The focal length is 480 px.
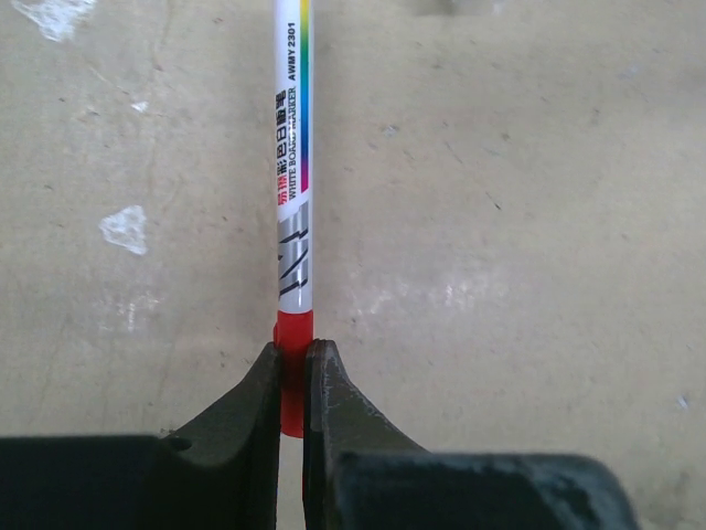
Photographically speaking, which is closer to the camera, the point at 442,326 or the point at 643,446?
the point at 442,326

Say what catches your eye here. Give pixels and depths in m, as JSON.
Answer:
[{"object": "white marker", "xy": [293, 166], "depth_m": 0.128}]

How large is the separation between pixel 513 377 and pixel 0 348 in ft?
0.665

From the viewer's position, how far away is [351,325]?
18.6cm

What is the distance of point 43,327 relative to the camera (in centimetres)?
16.6

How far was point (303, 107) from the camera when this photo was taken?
4.90 inches

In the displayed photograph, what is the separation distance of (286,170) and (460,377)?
12.1 cm

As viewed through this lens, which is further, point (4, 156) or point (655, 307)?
point (655, 307)

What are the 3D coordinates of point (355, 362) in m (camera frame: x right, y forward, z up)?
(0.001, 0.191, -0.039)

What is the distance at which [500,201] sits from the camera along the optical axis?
0.182m

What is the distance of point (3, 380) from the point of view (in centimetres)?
16.9

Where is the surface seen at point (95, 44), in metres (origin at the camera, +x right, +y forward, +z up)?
(-0.081, 0.144, 0.069)

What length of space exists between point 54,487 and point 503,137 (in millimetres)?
174

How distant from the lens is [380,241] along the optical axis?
17.8 cm

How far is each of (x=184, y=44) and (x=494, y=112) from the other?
10.8 centimetres

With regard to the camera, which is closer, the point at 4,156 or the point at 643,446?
the point at 4,156

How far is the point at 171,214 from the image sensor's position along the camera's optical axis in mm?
163

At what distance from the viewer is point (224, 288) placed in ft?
0.569
